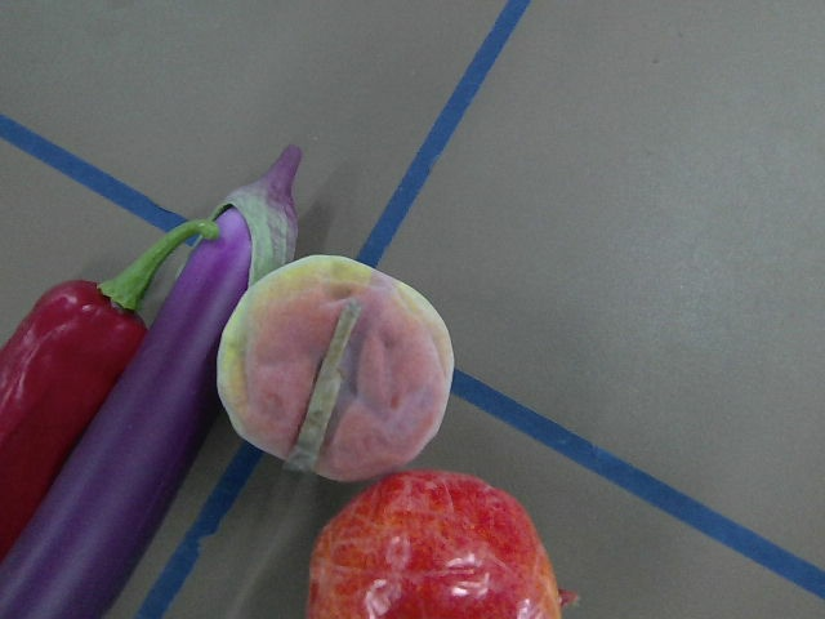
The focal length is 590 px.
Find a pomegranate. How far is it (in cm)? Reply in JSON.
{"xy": [433, 555], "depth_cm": 17.3}
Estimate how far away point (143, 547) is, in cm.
21.3
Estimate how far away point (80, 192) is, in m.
0.28
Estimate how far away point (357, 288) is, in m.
0.19
